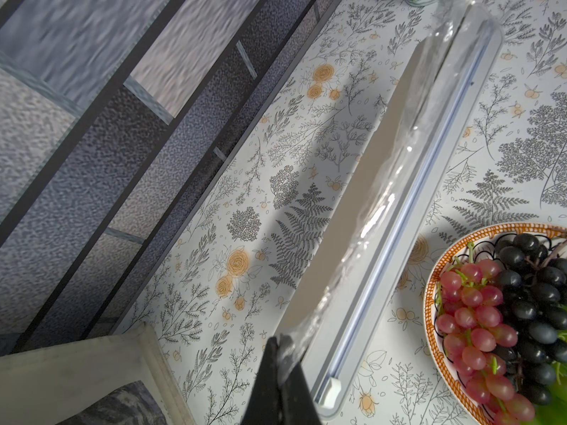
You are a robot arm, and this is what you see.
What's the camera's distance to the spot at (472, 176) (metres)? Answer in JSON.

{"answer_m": 0.322}

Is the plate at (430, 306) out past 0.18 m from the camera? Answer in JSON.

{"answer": true}

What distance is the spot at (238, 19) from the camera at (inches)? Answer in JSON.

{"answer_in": 15.0}

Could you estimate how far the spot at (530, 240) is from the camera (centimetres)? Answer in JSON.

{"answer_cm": 24.1}

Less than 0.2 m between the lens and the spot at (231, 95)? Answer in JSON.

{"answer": false}

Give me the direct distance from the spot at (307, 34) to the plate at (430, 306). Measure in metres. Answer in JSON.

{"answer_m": 0.533}

